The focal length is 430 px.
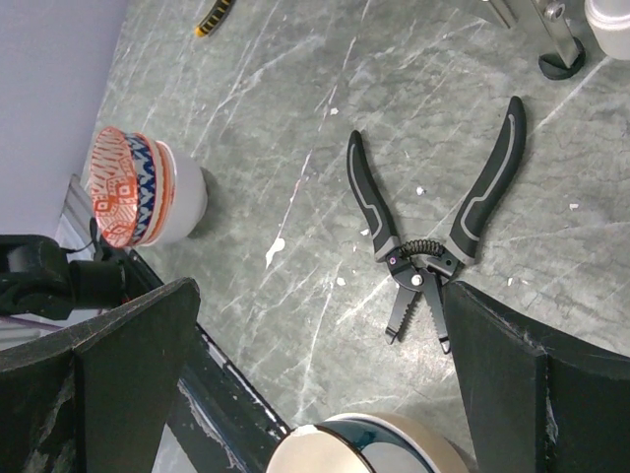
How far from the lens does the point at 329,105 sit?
36.4 centimetres

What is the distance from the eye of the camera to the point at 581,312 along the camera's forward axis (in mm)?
222

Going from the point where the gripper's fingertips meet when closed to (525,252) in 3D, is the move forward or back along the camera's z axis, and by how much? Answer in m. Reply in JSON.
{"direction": "forward", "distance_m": 0.096}

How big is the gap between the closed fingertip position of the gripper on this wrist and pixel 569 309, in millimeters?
159

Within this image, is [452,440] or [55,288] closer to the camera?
[452,440]

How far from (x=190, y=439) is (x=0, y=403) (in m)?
0.432

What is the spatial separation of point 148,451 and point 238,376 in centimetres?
30.8

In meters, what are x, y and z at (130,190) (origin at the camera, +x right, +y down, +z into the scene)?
(-0.170, -0.042, 0.404)

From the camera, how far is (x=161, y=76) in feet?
1.901

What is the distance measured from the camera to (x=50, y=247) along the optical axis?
1.641 feet

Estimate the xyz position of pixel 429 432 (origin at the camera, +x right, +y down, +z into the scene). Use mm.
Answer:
(66, 113, 243)

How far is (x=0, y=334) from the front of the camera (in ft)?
2.355

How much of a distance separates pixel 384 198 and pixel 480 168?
75mm

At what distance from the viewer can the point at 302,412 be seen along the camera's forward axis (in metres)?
0.352

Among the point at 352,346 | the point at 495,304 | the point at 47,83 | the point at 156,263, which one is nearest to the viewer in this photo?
the point at 495,304

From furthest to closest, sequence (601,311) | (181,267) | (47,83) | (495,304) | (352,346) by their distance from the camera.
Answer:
(47,83)
(181,267)
(352,346)
(601,311)
(495,304)

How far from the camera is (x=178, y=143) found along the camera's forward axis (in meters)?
0.530

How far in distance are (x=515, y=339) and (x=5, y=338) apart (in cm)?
85.5

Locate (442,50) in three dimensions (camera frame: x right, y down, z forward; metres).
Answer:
(0.090, -0.131, 0.294)

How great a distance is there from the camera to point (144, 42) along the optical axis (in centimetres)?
62.8

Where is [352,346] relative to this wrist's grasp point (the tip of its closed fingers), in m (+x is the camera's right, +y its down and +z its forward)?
(0.027, 0.065, 0.174)

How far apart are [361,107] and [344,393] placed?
223 millimetres

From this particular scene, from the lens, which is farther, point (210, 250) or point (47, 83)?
point (47, 83)

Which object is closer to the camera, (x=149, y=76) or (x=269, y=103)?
(x=269, y=103)

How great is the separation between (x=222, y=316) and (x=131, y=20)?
1.667ft

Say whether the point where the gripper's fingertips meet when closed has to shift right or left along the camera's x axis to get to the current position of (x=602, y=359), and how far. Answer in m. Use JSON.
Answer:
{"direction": "right", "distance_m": 0.051}

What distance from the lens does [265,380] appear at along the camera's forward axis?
1.270 ft
